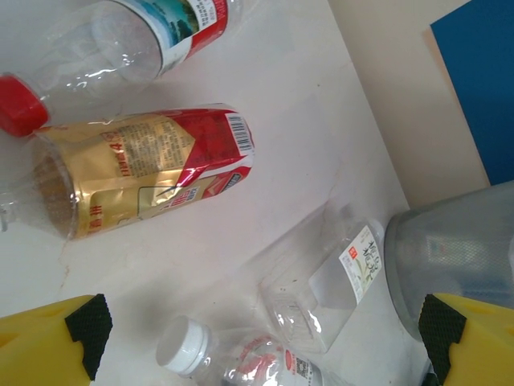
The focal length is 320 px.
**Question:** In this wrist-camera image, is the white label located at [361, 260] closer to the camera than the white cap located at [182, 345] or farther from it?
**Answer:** Farther

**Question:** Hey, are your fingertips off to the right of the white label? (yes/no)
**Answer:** No

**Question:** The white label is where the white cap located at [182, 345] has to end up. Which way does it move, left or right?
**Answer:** Right

